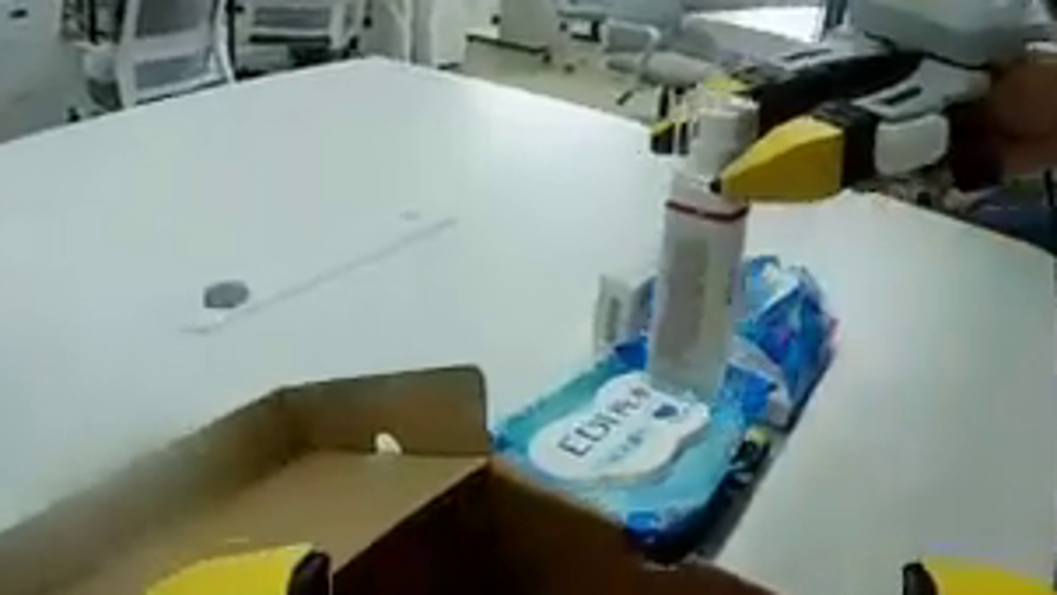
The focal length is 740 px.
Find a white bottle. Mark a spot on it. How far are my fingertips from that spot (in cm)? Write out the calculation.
Where the fingertips would meet: at (605, 509), depth ≈ 12.4 cm
White bottle: at (705, 229), depth ≈ 26.4 cm
Ahead = object depth − fingertip depth = 26.4 − 12.4 = 14.0 cm
Right of the fingertips ≈ 3.3 cm
Down from the fingertips ≈ -4.9 cm
Distance = √(ahead² + right² + down²) = √(14.0² + 3.3² + (-4.9)²) = 15.2 cm
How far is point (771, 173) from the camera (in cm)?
25.4
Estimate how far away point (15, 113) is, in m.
2.152
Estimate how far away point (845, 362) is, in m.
0.549
